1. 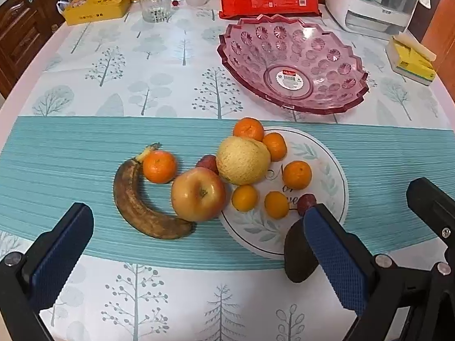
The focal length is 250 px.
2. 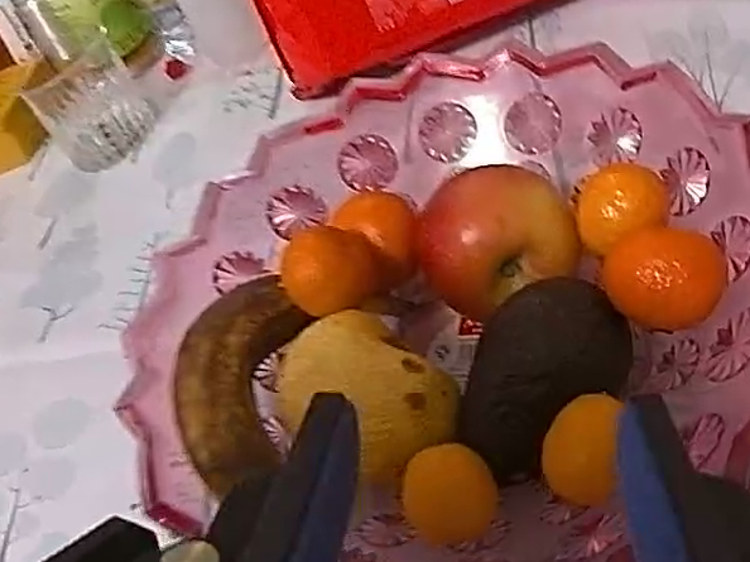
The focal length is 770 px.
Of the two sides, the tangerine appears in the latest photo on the right.
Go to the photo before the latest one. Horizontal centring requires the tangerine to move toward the right.
